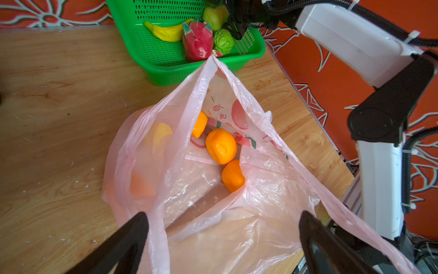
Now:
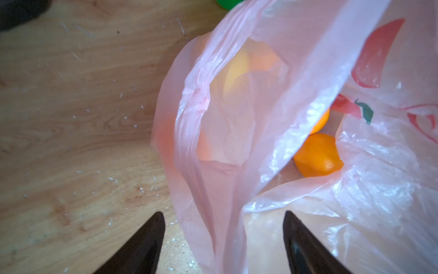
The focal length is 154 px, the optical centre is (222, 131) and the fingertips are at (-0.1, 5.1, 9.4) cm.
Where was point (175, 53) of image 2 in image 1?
[120, 123]
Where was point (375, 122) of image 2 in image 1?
[258, 147]
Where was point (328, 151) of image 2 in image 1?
[237, 171]
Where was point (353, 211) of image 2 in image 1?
[260, 208]
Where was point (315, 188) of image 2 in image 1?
[233, 199]
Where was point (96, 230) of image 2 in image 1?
out of view
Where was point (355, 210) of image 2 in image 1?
[261, 207]
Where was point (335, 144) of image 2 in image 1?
[239, 165]
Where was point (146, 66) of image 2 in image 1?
[95, 136]
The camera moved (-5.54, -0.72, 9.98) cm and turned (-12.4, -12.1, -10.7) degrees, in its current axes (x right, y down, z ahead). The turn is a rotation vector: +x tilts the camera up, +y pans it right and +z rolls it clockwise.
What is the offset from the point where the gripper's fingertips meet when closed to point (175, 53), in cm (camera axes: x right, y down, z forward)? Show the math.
Same point in image 1: (120, 123)
Lens distortion: small, but non-square pixels can throw off triangulation
Estimated depth ≈ 25.3 cm
Right of the camera ≈ -7.8 cm
Down from the camera ≈ -12.1 cm
Offset = (right, down, depth) - fingertips = (-7.8, -12.1, 25.3) - (-0.1, 5.1, 9.4) = (-7.7, -17.2, 15.9) cm
Would the fingertips close on that exact spot? no
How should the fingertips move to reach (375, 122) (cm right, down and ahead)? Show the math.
Same point in image 1: (258, 147)
Lens distortion: small
With the camera's turn undone = (258, 147) rotated by (12.4, 12.1, 10.7) degrees = (294, 124)
Parallax in x = 294 - 375 = -81 px
Pixels from centre = 294 - 222 = 72 px
Depth = (focal length * move right - pixels from centre * move ahead) / parallax = (154 * (-5.54) - 72 * 9.98) / (-81) = (-853.16 - 718.56) / (-81) = -1571.72 / (-81) = 19.4 cm
Right of the camera = (x - centre x) * depth / focal length = (375 - 222) * 19.4 / 154 = 19.3 cm
Down from the camera = (y - centre y) * depth / focal length = (122 - 131) * 19.4 / 154 = -1.1 cm
Offset = (right, down, depth) - fingertips = (19.3, -1.1, 19.4) - (-0.1, 5.1, 9.4) = (19.4, -6.2, 10.0) cm
Would the fingertips close on that exact spot? no
